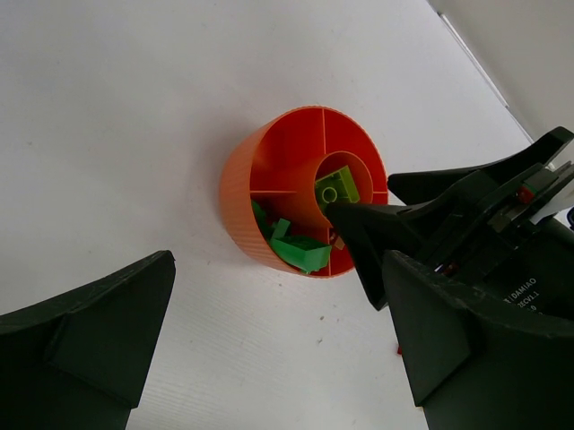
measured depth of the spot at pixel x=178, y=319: 13 inches.
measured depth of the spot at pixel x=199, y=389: 13 inches.
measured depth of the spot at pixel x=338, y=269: 12 inches.
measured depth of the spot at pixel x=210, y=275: 14 inches.
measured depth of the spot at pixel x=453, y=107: 22 inches.
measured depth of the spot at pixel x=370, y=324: 18 inches.
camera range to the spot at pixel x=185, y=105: 13 inches.
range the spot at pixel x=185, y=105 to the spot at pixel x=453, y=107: 17 inches.
